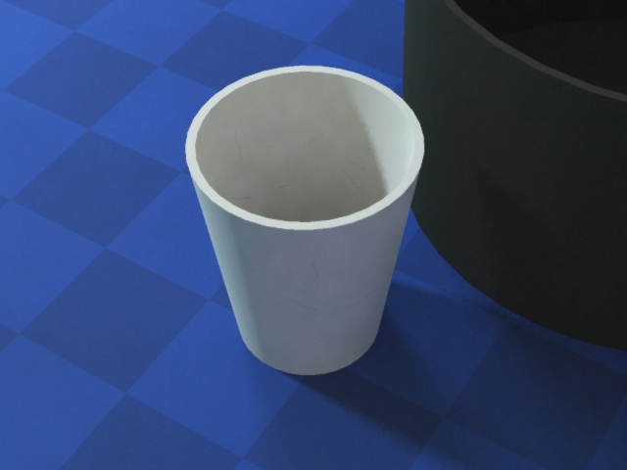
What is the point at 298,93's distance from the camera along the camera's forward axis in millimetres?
391

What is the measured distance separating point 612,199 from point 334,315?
3.79 inches

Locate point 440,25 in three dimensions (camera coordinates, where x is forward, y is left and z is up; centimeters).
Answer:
(37.6, -4.1, 6.8)

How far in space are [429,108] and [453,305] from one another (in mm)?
76

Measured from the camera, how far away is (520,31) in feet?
1.753

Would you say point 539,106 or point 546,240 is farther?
point 546,240

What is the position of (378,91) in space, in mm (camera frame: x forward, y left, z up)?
(379, -21, 47)

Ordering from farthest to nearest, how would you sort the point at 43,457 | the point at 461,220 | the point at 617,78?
the point at 617,78
the point at 461,220
the point at 43,457

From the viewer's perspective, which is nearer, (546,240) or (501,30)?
(546,240)

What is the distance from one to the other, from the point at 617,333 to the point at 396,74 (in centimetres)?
17.0

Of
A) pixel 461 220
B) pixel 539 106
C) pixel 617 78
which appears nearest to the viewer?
pixel 539 106

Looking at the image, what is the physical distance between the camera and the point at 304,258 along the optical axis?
13.79 inches

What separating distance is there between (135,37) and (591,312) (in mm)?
255

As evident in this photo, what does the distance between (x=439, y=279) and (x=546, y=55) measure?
5.54 inches

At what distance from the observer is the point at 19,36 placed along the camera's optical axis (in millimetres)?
543

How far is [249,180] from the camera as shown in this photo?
40.5 cm

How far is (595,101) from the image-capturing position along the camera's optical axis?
0.339 metres

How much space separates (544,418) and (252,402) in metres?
0.101

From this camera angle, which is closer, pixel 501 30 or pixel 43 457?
pixel 43 457

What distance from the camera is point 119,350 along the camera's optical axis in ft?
1.375

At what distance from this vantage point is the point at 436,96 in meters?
0.398

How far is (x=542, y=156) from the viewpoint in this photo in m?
0.366

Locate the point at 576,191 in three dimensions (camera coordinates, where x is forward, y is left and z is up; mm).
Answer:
(368, -84, 14)
